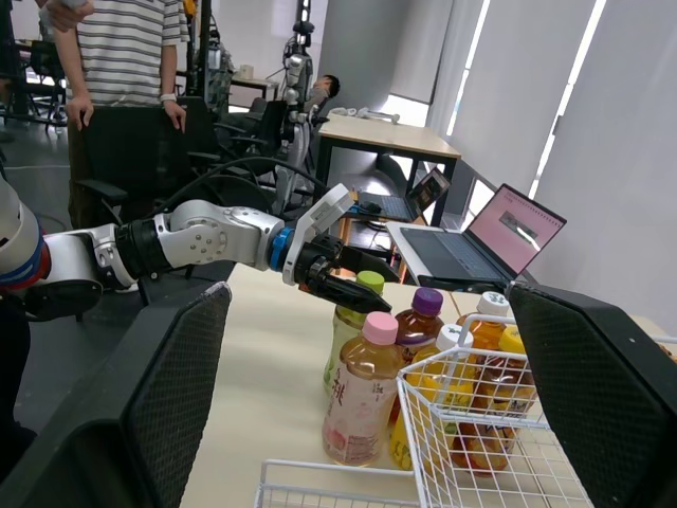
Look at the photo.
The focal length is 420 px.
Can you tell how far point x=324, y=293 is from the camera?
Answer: 0.428 meters
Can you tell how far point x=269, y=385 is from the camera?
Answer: 0.474 meters
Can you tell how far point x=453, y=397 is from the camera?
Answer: 0.360 meters
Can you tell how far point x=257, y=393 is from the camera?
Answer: 0.463 meters
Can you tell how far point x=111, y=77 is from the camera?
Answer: 1.369 meters
